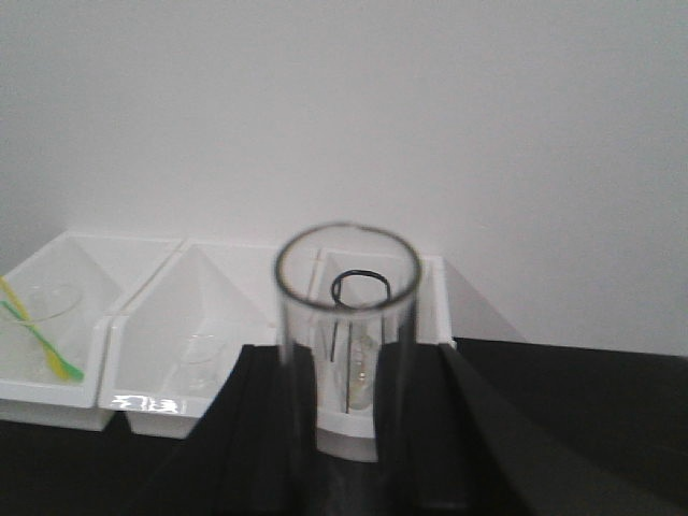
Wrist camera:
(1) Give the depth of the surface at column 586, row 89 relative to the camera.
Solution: Around 53.8 centimetres.
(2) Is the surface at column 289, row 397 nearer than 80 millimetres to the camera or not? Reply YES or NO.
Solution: NO.
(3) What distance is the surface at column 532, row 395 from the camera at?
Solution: Around 58.6 centimetres.
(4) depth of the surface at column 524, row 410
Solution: Around 56.5 centimetres.
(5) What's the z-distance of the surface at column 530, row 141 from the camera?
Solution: Around 56.6 centimetres.
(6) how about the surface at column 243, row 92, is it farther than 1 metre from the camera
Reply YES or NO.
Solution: NO.
